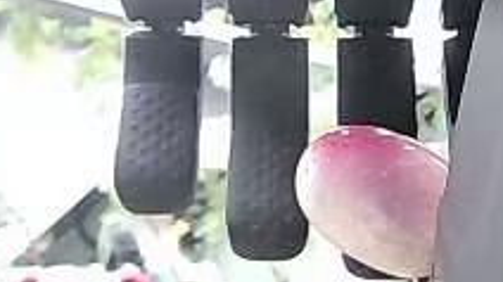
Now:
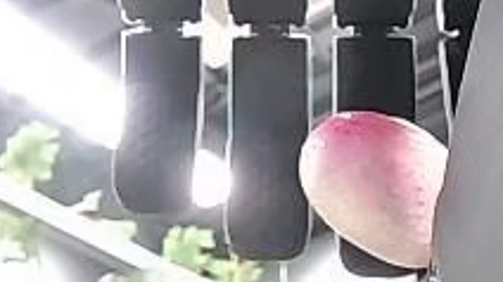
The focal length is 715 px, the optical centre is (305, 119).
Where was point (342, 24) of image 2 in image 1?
on the gripper
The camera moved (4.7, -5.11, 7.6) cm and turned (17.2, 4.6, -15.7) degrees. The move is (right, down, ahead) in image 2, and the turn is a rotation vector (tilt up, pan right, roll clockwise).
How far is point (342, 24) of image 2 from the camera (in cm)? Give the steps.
In image 1: it moves with the camera, so can't triangulate
Estimated depth ≈ 17.3 cm
